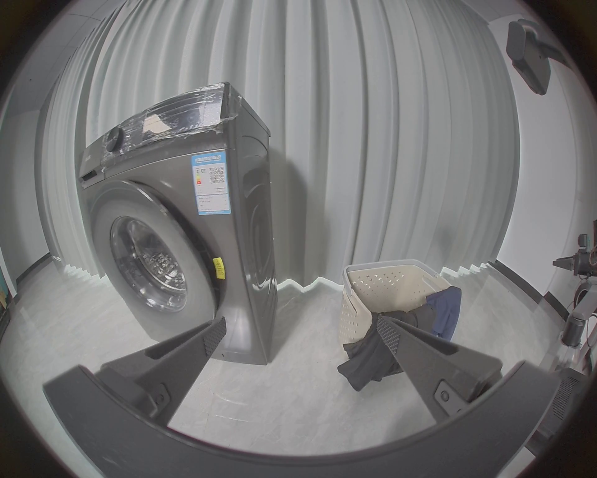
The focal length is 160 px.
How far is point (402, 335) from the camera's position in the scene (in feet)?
0.226

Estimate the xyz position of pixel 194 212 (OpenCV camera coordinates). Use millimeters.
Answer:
(-195, -50, 273)

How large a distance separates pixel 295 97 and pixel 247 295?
84.8 cm

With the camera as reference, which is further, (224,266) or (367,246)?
(367,246)

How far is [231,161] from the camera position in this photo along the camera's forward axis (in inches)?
9.67

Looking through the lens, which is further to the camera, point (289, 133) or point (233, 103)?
point (289, 133)

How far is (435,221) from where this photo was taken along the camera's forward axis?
0.820 meters

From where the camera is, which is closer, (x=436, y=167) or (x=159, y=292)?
(x=159, y=292)

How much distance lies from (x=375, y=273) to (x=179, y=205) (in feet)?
2.152

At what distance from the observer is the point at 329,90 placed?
627 mm

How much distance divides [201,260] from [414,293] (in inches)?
30.87

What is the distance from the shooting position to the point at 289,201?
32.48 inches

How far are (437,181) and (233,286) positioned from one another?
1138mm

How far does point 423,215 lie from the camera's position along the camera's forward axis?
853 mm

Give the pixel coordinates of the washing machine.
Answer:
(186, 218)

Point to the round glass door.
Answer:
(150, 262)

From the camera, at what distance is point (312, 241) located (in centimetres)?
88.6

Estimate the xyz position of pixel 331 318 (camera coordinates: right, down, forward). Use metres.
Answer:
(0.171, 0.397, 0.751)

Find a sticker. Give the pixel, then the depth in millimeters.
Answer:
[211,182], 251 millimeters

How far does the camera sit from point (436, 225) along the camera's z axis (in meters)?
0.906
